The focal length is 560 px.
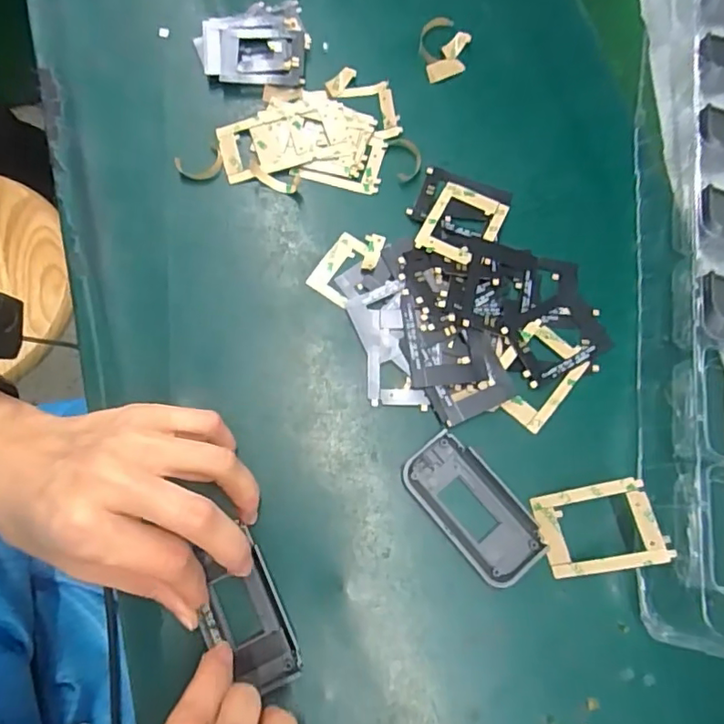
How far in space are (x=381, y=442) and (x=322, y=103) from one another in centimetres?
21.4

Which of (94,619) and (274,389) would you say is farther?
(94,619)

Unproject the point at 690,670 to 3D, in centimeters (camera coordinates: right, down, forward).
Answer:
(15.6, 14.7, 27.7)

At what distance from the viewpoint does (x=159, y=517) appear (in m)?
0.22

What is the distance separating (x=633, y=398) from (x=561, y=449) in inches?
1.97

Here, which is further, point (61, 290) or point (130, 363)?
point (61, 290)

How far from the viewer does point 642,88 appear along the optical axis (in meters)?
0.37

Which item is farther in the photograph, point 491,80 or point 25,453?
point 491,80

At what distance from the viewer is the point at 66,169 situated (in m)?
0.33

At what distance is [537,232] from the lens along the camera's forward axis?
332 millimetres

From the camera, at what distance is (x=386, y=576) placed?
280 mm

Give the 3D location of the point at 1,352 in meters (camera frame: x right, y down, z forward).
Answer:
(-0.166, -0.004, 0.250)

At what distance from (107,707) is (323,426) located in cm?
23.5

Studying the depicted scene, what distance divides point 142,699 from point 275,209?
264 mm

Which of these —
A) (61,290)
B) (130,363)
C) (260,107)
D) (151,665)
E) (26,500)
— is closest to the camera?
(26,500)

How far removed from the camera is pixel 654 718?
0.891ft

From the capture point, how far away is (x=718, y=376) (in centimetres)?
30.8

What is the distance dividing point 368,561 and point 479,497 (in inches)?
2.55

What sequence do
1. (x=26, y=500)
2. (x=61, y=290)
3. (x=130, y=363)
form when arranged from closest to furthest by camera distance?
(x=26, y=500) → (x=130, y=363) → (x=61, y=290)

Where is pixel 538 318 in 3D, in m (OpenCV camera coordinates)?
(0.097, -0.024, 0.316)

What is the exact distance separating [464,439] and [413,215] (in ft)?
0.43

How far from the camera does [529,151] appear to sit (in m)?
0.34

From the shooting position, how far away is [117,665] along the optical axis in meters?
0.36
